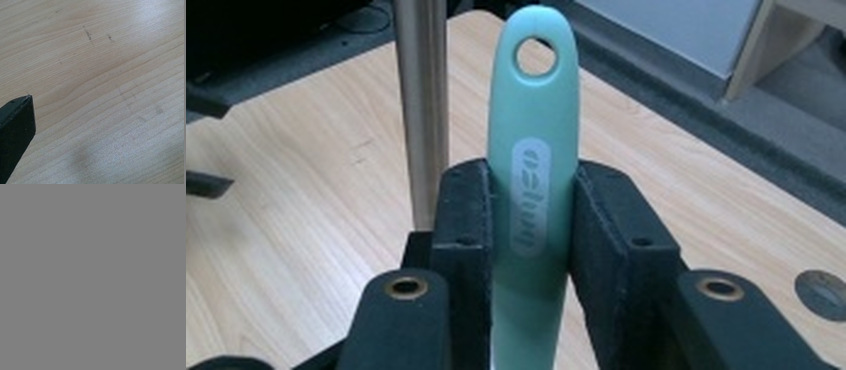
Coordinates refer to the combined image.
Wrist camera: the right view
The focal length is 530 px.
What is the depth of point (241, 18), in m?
1.467
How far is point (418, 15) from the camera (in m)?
0.176
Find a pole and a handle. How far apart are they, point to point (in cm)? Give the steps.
Pole: pixel (418, 49), depth ≈ 18.5 cm
Handle: pixel (530, 208), depth ≈ 10.1 cm
Difference in the image plane ≈ 5.9 cm
Depth difference = 18.5 − 10.1 = 8.4 cm
Straight-line distance = √(difference in the image plane² + depth difference²) = √(5.9² + 8.4²) = 10.3 cm
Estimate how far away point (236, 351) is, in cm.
38.8
